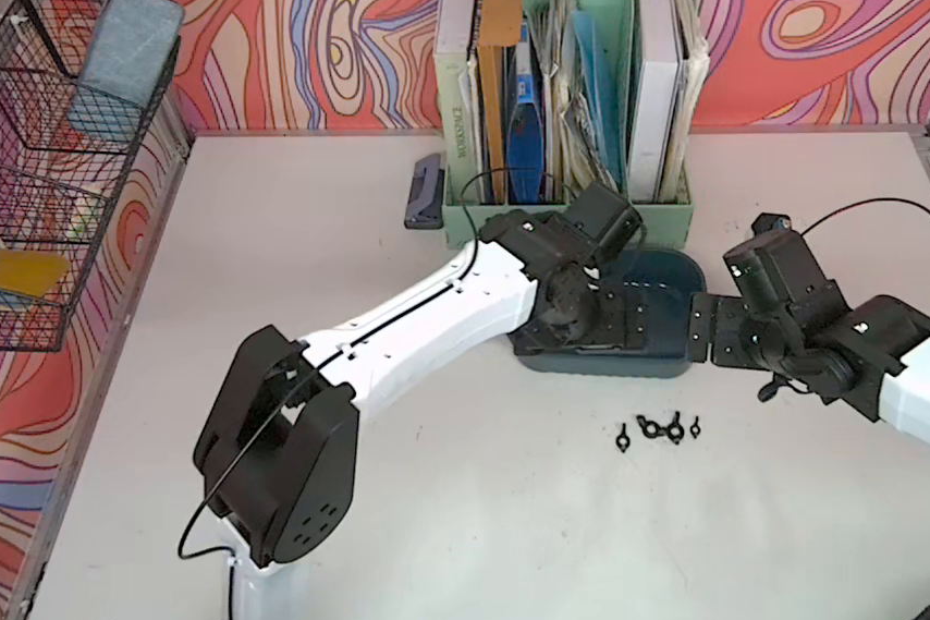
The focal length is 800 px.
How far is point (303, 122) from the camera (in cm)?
125.0
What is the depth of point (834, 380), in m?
0.571
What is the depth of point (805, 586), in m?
0.823
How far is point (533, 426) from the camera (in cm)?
93.7
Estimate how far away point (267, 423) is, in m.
0.465
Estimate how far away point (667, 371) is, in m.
0.971
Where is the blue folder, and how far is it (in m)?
(526, 132), 0.978 m
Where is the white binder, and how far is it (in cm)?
(657, 57), 93.8 cm
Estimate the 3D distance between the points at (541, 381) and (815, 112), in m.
0.634
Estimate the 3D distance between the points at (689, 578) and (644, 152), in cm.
50.3
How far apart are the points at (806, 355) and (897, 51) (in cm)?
73.8
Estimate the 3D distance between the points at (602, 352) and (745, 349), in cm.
13.4
